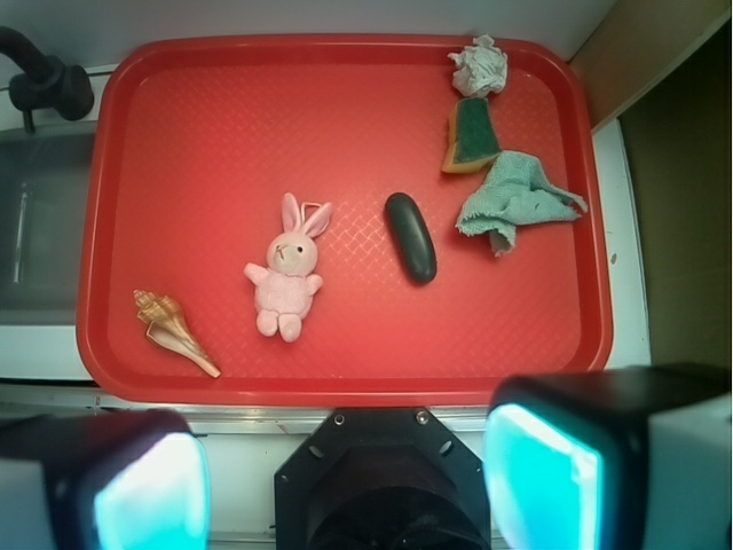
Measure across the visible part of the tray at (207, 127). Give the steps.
Actual size ~ 29.8 cm
Edges: (344, 36), (344, 406)
Size in pixels = 406 - 36 = 370 px
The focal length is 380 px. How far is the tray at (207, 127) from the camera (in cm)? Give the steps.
Depth = focal length * actual size / size in pixels = 380 * 29.8 / 370 = 30.6 cm
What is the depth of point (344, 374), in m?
0.287
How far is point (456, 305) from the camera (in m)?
0.296
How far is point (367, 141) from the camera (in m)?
0.309
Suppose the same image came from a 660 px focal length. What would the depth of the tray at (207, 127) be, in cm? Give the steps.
Depth = focal length * actual size / size in pixels = 660 * 29.8 / 370 = 53.2 cm
